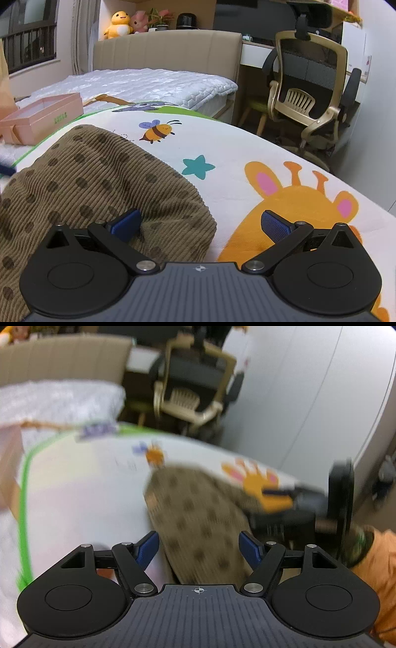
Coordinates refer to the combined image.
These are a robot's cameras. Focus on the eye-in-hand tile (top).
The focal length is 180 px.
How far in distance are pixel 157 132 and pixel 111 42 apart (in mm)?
1713

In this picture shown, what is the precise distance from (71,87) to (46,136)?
75.9 centimetres

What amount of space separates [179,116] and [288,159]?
0.218 meters

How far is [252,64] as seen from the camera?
1070 mm

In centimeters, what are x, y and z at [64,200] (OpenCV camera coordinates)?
(-9.2, 2.2, 9.8)

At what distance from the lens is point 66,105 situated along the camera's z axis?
1.167 ft

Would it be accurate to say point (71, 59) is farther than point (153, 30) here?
Yes

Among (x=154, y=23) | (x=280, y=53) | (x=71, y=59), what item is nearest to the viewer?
(x=280, y=53)

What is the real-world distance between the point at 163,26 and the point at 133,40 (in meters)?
0.290

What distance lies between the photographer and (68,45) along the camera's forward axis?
1621mm

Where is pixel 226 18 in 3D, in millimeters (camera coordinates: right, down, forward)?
(227, -1294, 1196)

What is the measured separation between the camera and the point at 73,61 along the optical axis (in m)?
1.817

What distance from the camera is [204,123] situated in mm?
338

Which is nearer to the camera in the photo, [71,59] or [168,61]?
[168,61]

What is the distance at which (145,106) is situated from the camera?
16.22 inches

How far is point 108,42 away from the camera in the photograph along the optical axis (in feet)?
4.345

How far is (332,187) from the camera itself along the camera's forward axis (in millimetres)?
216
